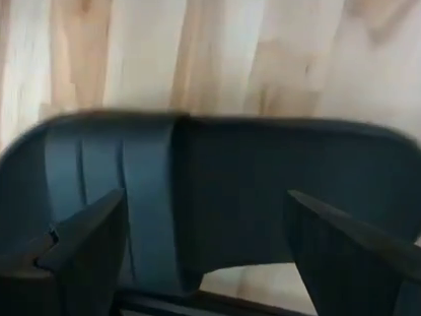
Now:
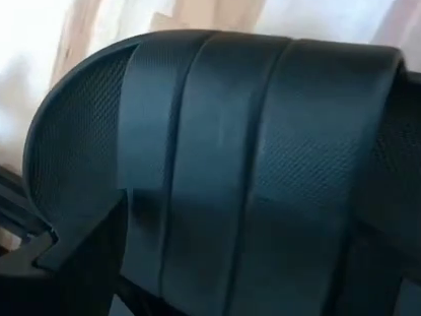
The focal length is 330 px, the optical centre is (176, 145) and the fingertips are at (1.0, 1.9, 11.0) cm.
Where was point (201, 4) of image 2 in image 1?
[67, 92]
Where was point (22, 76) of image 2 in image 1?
out of view
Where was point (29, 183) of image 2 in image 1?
out of view
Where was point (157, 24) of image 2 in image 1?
[44, 111]
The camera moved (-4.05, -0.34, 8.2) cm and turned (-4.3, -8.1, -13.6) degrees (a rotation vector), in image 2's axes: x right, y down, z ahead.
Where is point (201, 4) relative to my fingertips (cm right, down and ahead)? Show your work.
In image 1: (67, 92)
Lens distortion: small
Without the rotation = (67, 92) rotated by (4.3, 8.1, 13.6) degrees = (133, 50)
Disparity in x = 133 - 201 = -68 px
Pixels from centre = 133 - 176 = -43 px
Depth = (focal length × move right - pixels from centre × move ahead) / disparity = (330 × (-4.05) - (-43) × 8.2) / (-68) = (-1336.5 - (-352.6)) / (-68) = -983.9 / (-68) = 14.5 cm
Right of the camera = (x - centre x) × depth / focal length = (201 - 176) × 14.5 / 330 = 1.1 cm
Down from the camera = (y - centre y) × depth / focal length = (4 - 145) × 14.5 / 330 = -6.2 cm
From the fingertips = (right, down, depth) - fingertips = (1.1, -6.2, 14.5) - (1.0, 1.9, 11.0) = (0.1, -8.1, 3.5) cm
Is that point where the fingertips would close? no
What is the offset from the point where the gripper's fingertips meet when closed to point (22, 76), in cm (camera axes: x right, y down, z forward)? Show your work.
In image 1: out of view, so can't triangulate
Estimated depth ≈ 18.6 cm
Right of the camera = (x - centre x) × depth / focal length = (22 - 176) × 18.6 / 330 = -8.7 cm
Down from the camera = (y - centre y) × depth / focal length = (76 - 145) × 18.6 / 330 = -3.9 cm
From the fingertips = (right, down, depth) - fingertips = (-8.7, -3.9, 18.6) - (1.0, 1.9, 11.0) = (-9.7, -5.8, 7.6) cm
Is that point where the fingertips would close? no
